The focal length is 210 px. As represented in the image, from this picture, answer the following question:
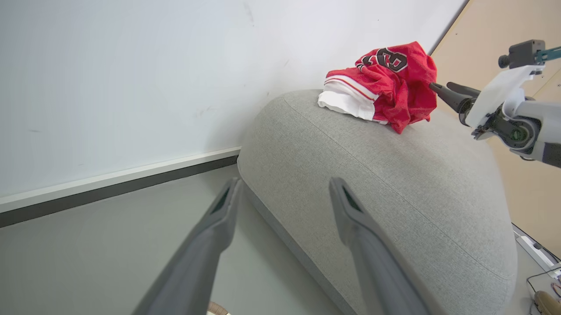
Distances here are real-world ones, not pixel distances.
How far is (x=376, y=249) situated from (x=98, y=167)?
0.537 meters

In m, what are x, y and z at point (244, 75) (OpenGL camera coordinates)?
(-0.087, 0.224, -0.520)

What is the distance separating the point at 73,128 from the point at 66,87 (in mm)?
75

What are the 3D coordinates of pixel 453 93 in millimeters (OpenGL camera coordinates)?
(282, 120, -339)

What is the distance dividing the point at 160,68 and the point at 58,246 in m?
0.381

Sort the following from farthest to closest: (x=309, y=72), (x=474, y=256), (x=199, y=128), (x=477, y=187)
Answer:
(x=309, y=72) > (x=199, y=128) > (x=477, y=187) > (x=474, y=256)

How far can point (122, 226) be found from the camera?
449 mm

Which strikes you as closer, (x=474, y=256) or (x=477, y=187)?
(x=474, y=256)

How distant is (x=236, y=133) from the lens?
0.644 metres

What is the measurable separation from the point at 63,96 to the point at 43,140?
85 millimetres

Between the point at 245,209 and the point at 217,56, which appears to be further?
the point at 245,209

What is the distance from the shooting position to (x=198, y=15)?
367 millimetres

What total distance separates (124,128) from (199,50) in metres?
0.212

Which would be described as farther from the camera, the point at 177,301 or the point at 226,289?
the point at 226,289

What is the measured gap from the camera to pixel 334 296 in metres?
0.451

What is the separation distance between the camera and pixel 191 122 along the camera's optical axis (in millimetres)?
509

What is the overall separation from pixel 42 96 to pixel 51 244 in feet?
0.887

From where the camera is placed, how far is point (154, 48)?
35.7 centimetres

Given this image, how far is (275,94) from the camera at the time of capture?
0.645 m

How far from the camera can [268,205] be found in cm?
49.8

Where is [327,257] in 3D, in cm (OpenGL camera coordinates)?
(9.1, -17.6, -41.0)

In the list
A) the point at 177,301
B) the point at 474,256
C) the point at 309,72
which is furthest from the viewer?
the point at 309,72

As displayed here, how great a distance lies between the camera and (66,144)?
0.359 m
